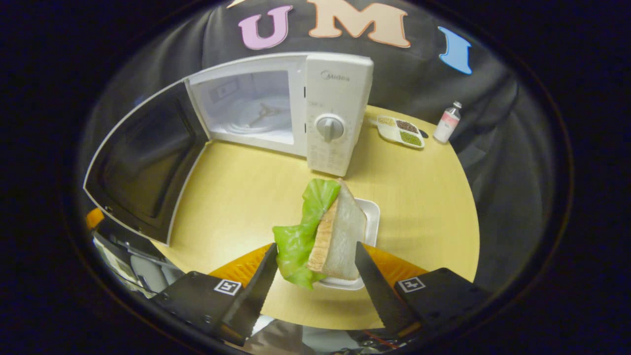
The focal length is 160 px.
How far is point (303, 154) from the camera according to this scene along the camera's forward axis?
33.3cm

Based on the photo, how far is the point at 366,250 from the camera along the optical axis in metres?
0.12

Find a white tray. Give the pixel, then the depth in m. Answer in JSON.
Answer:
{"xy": [370, 217], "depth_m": 0.234}

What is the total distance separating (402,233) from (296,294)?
20.9cm

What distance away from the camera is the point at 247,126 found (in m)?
0.34

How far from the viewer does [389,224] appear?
24.9cm

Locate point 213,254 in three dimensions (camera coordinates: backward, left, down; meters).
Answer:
(-0.207, 0.181, 0.146)

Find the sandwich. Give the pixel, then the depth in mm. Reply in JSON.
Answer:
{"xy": [325, 231], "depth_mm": 131}

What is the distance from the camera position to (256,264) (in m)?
0.10

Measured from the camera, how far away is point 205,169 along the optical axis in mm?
329

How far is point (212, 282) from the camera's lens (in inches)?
2.32

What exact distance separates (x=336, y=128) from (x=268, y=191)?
18.2 cm

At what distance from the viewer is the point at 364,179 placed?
1.032ft

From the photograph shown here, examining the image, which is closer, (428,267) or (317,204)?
(317,204)

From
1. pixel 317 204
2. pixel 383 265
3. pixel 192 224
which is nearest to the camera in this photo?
pixel 383 265

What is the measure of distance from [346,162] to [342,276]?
20.6 cm

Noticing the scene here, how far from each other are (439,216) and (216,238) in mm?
443

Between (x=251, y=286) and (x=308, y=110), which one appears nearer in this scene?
(x=251, y=286)

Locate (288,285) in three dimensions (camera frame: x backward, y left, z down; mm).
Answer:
(-187, 41, 178)
